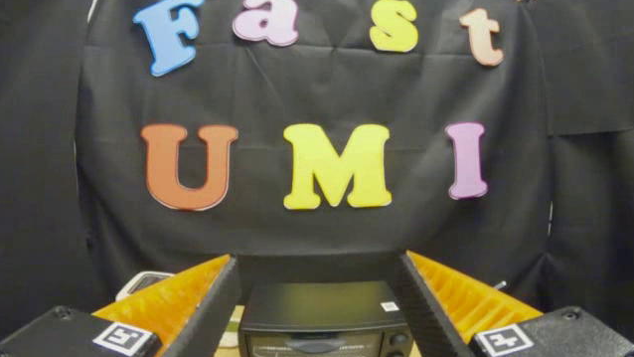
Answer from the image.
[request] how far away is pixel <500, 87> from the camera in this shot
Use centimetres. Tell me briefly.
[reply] Somewhere near 103.0 centimeters.
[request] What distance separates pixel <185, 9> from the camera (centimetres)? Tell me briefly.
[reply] Close to 91.6 centimeters.
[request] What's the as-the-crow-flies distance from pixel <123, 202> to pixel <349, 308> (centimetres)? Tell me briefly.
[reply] About 77.9 centimeters.
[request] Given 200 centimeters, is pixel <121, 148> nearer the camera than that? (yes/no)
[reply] yes
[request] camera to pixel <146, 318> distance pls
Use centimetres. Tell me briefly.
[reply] Looks like 9.0 centimeters.
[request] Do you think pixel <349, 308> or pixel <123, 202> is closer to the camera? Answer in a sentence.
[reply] Pixel <349, 308> sits closer.
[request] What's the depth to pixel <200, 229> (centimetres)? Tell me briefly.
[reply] Estimated at 96.6 centimeters.
